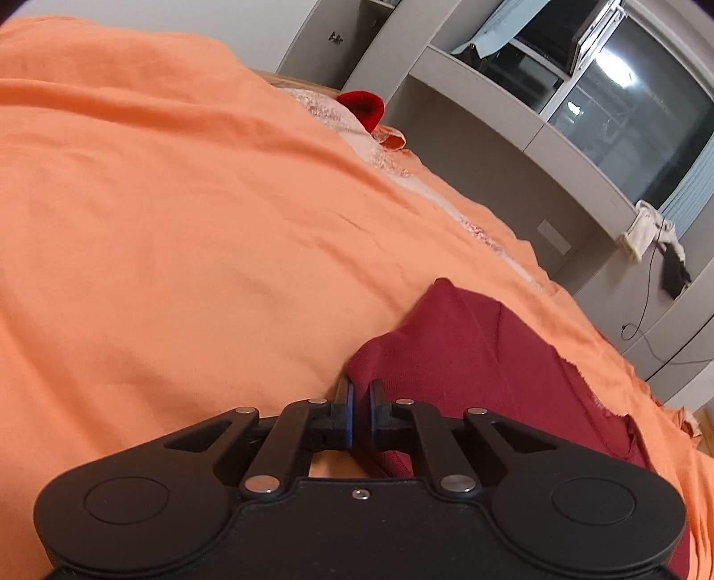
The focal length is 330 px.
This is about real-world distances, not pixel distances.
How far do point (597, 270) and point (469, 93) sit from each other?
1059 millimetres

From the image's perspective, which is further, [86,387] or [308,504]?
[86,387]

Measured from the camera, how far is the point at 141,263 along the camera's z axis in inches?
5.02

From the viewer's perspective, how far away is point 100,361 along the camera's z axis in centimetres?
8.8

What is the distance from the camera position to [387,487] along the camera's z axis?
0.061m

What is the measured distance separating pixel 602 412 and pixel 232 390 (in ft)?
1.258

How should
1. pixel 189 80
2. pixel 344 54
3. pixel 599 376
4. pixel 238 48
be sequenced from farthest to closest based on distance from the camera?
pixel 344 54 > pixel 238 48 > pixel 599 376 > pixel 189 80

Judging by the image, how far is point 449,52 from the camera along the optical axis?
1.427m

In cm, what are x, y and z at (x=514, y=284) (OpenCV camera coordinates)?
(18.2, -3.0, 38.3)

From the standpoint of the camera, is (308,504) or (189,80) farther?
(189,80)

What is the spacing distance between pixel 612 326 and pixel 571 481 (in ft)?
5.878

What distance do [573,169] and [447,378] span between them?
155.0 centimetres

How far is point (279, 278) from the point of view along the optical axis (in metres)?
0.191

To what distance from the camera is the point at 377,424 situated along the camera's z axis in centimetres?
10.2

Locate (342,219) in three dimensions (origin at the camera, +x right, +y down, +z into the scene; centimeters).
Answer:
(-2.0, -7.7, 28.1)

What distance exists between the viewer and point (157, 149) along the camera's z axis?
0.202 m

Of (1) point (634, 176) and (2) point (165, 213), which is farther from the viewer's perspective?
(1) point (634, 176)

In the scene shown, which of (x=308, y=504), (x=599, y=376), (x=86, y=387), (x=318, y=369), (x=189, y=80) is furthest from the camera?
(x=599, y=376)

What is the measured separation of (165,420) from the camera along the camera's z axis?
0.302 ft

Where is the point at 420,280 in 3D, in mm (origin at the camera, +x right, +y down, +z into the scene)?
(47, -25, 287)

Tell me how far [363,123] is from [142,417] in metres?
1.077

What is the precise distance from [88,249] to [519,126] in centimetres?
165.3

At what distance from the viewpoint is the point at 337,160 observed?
0.340 metres
